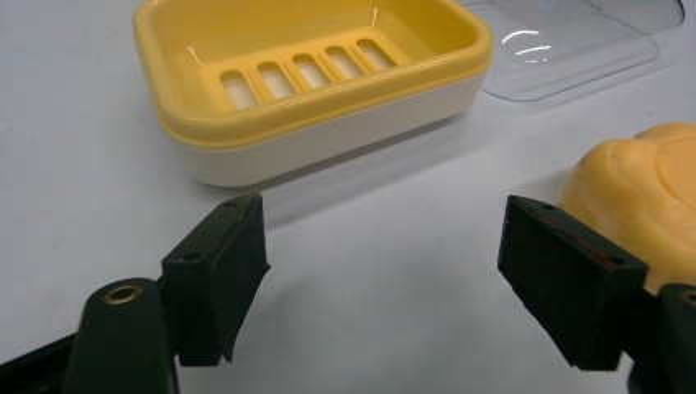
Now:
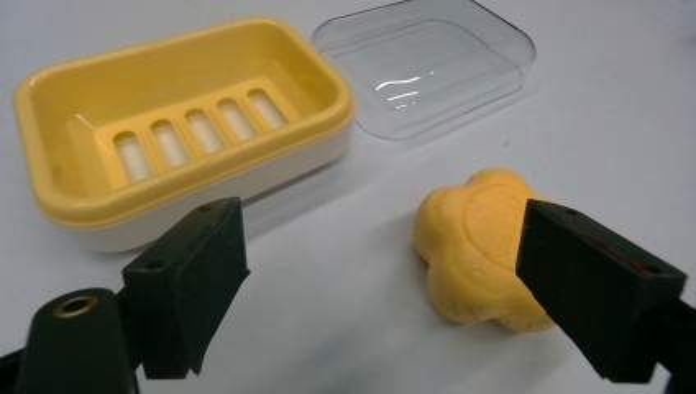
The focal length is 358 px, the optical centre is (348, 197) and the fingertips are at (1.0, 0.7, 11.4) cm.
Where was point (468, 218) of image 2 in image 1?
[665, 170]
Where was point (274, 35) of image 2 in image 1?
out of view
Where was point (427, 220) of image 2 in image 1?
[603, 173]
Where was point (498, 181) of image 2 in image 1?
[689, 134]
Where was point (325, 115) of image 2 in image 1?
[457, 56]
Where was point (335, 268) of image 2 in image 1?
[469, 229]
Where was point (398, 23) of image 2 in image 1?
out of view
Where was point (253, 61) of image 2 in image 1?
[363, 9]
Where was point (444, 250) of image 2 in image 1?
[633, 207]
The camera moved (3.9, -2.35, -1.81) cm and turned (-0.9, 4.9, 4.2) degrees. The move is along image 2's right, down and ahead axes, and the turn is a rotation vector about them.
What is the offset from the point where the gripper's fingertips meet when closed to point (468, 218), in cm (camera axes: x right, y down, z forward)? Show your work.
Same point in image 1: (665, 170)
Lens distortion: small
Corrected for the turn = (665, 170) rotated by (0.9, -4.9, -4.2) degrees = (612, 146)
Parallax in x = 612 - 468 = 144 px
Pixels from centre = 612 - 348 = 264 px
Depth = (focal length * move right - pixels from centre * move ahead) / parallax = (358 * 3.9 - 264 * (-1.81)) / 144 = (1396.2 - (-477.84)) / 144 = 1874.04 / 144 = 13.0 cm
Right of the camera = (x - centre x) * depth / focal length = (468 - 348) * 13.0 / 358 = 4.4 cm
Down from the camera = (y - centre y) * depth / focal length = (218 - 197) * 13.0 / 358 = 0.8 cm
Offset = (right, down, depth) - fingertips = (4.4, 0.8, 13.0) - (1.0, 0.7, 11.4) = (3.4, 0.1, 1.6) cm
Between the fingers? no
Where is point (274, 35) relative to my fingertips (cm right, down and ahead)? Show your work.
Same point in image 1: out of view, so can't triangulate
Depth ~ 19.3 cm
Right of the camera = (x - centre x) * depth / focal length = (274 - 348) * 19.3 / 358 = -4.0 cm
Down from the camera = (y - centre y) * depth / focal length = (35 - 197) * 19.3 / 358 = -8.7 cm
Offset = (right, down, depth) - fingertips = (-4.0, -8.7, 19.3) - (1.0, 0.7, 11.4) = (-5.0, -9.4, 7.9) cm
Between the fingers? no
